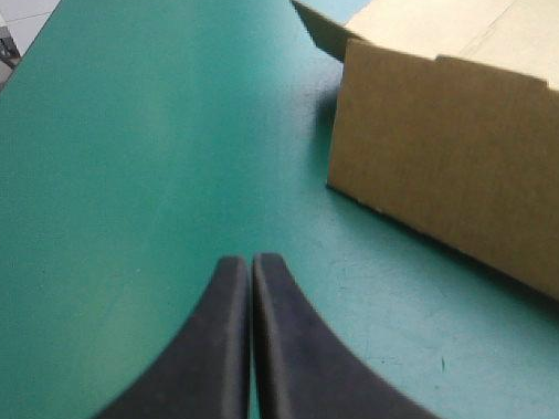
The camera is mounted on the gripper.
Relative to where the hand is now, is the brown box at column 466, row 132 left or right? right
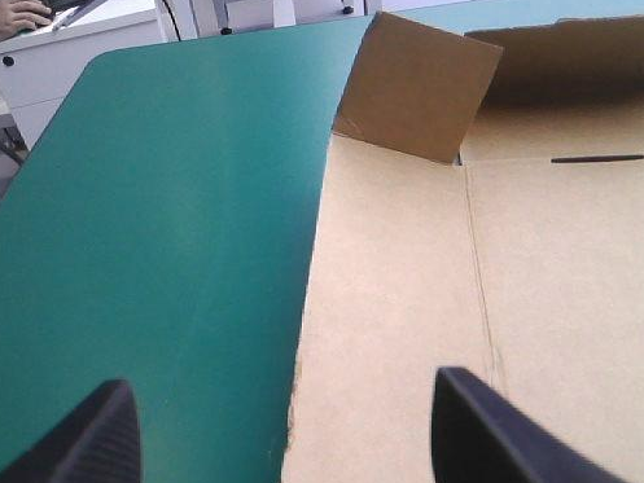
Relative to where the hand is now, is the brown box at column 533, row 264 left or right? right
